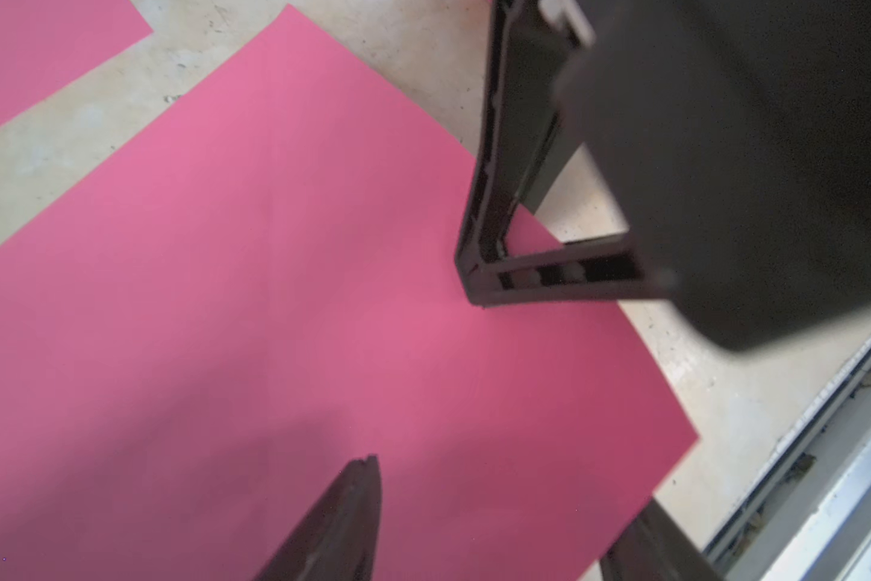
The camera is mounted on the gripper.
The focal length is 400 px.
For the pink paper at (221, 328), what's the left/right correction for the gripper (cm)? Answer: It's 7.7 cm left.
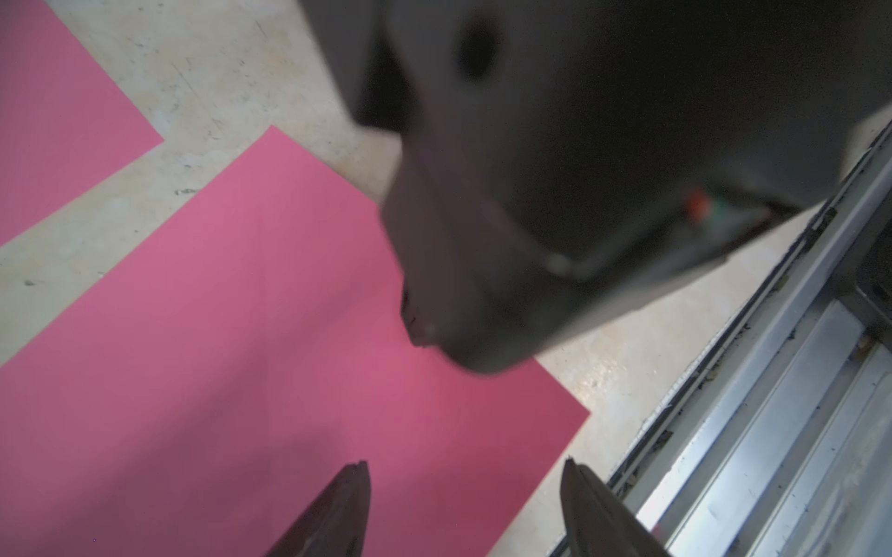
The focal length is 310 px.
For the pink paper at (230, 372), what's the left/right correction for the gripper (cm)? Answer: It's 9.1 cm left.
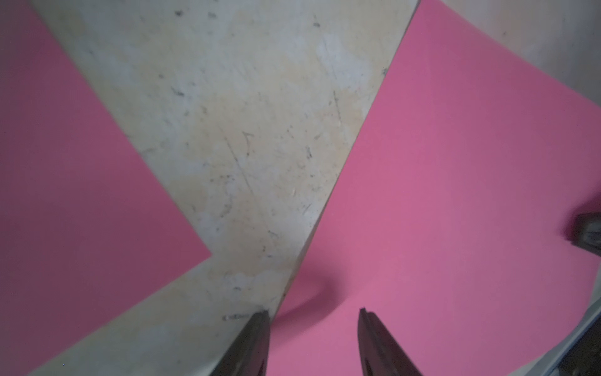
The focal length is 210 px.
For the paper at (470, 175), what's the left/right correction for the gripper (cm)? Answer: It's 9.4 cm right.
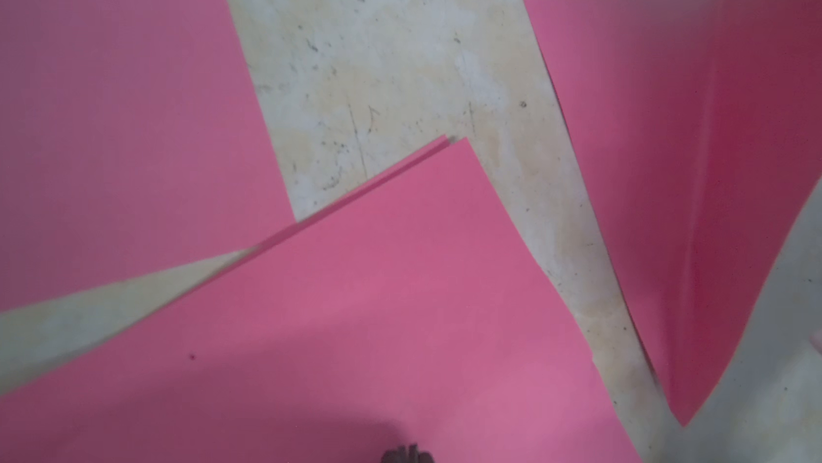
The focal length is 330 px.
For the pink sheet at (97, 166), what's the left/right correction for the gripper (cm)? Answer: It's 6.6 cm left.
